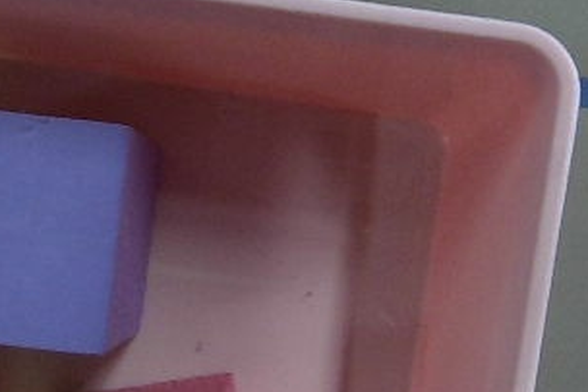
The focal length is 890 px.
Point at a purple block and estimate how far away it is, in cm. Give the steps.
Location: (22, 211)
Edges: (7, 345), (35, 116)
Size in pixels = √((35 - 7)² + (345 - 116)²) = 231 px
True size ≈ 6.1 cm
Distance = focal length · true size / size in pixels = 890 · 6.1 / 231 = 23.5 cm
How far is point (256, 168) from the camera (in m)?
0.295
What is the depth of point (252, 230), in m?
0.294
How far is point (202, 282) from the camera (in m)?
0.294
